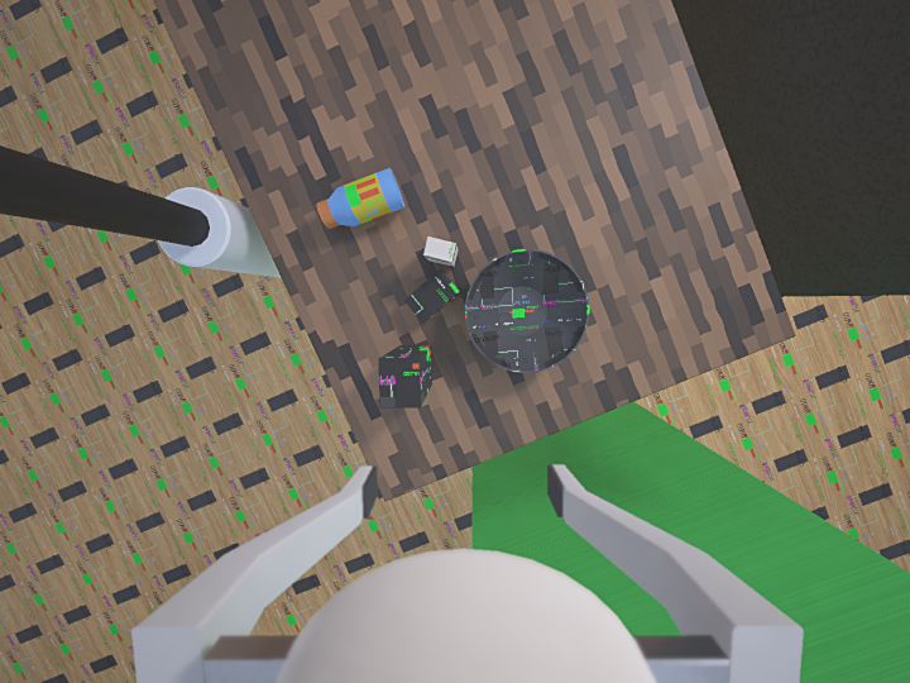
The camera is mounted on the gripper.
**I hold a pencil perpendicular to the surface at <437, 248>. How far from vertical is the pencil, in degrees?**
about 0°

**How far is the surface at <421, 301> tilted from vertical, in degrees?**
about 90°

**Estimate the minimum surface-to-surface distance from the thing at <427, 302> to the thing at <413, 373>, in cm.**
about 2.8 cm

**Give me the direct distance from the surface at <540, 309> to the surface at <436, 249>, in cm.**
about 14.3 cm

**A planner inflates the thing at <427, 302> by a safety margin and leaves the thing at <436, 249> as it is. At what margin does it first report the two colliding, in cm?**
about 0.7 cm

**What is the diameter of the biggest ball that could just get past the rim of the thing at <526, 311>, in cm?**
about 13.0 cm

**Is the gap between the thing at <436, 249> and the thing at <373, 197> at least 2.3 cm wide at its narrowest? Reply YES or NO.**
YES

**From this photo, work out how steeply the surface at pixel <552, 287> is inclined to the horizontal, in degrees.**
about 41°

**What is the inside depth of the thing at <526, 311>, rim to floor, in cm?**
about 3.7 cm

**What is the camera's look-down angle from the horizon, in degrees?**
about 84°

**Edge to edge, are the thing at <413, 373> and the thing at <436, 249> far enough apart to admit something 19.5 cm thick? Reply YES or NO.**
NO

